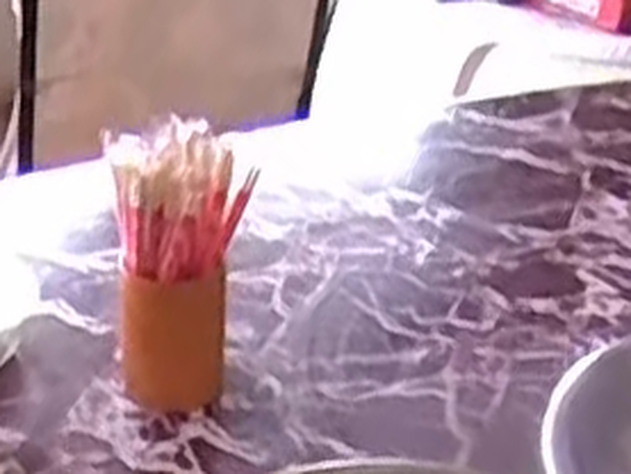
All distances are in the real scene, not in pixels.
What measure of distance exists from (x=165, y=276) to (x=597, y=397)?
0.36 metres

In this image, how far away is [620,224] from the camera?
5.086 feet

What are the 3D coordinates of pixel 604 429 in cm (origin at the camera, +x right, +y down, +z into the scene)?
(23.0, 15.3, 115.4)

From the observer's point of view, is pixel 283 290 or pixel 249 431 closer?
pixel 249 431

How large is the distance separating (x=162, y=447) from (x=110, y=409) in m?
0.07

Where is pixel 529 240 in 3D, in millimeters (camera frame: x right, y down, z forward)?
(221, 3, 1494)

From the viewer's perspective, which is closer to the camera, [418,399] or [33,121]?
[418,399]

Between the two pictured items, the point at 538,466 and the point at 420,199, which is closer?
the point at 538,466

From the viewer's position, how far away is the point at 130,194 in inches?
43.23

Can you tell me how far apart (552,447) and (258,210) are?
45.7cm

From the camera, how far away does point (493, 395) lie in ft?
4.11

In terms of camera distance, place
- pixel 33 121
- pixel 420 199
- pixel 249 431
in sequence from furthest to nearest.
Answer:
pixel 33 121, pixel 420 199, pixel 249 431

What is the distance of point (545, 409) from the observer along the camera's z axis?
4.089 feet

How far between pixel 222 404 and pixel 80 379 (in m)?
0.14

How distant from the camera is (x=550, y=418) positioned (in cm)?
122.4

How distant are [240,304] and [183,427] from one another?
0.21 meters

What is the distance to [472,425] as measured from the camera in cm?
122.0

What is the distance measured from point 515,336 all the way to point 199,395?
0.32 meters

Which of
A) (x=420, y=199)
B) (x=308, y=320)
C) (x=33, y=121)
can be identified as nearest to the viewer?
(x=308, y=320)

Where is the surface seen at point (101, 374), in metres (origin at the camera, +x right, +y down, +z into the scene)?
(-0.183, 0.117, 1.225)

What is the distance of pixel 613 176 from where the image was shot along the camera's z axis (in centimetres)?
167.1

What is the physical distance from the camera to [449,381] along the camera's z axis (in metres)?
1.25

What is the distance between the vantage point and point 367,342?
4.285ft
